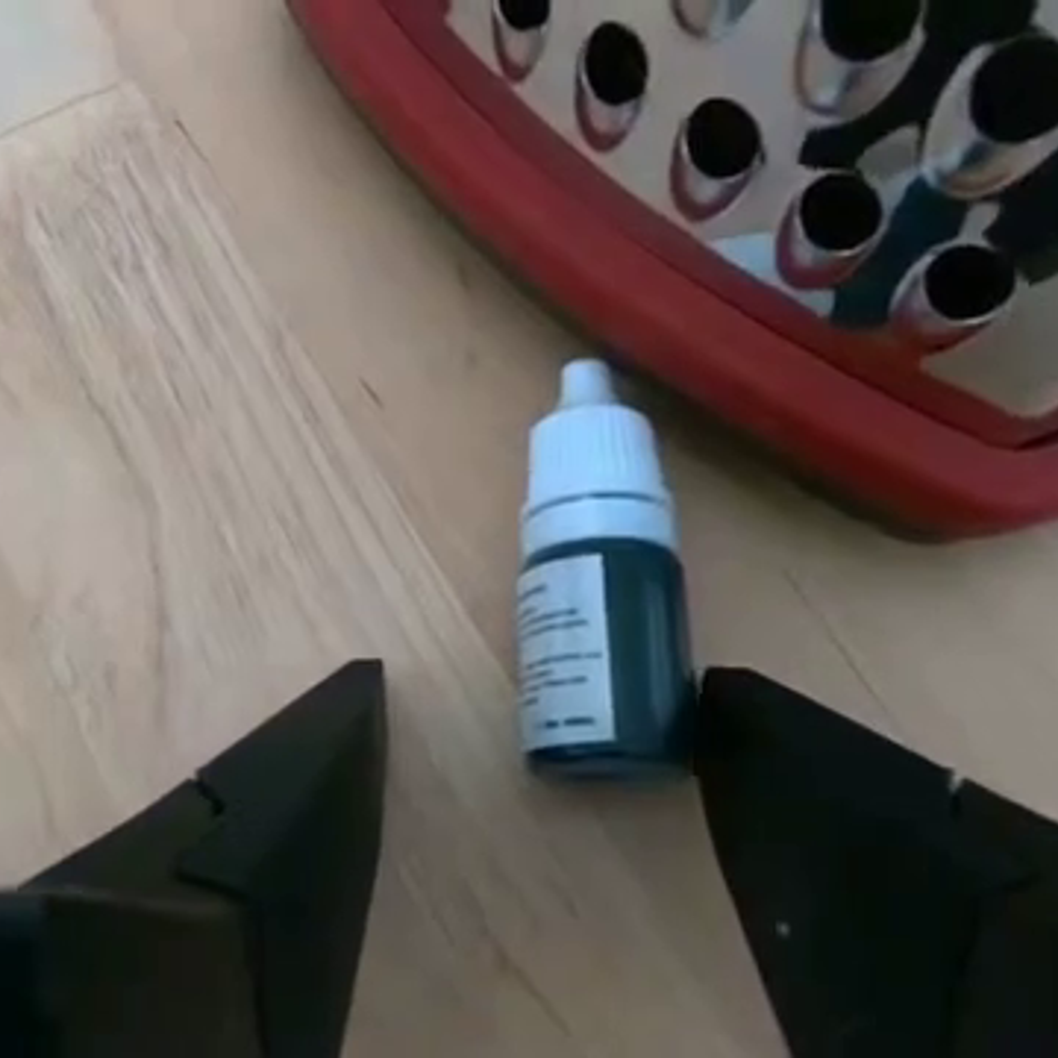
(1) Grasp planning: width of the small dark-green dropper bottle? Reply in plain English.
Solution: Around 1.7 cm across.
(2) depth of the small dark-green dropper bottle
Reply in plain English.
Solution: About 9.5 cm.
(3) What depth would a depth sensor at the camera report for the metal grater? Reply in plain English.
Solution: It's roughly 8.9 cm from the lens.
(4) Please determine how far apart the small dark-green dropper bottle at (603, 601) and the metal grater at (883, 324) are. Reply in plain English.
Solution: ~3.7 cm
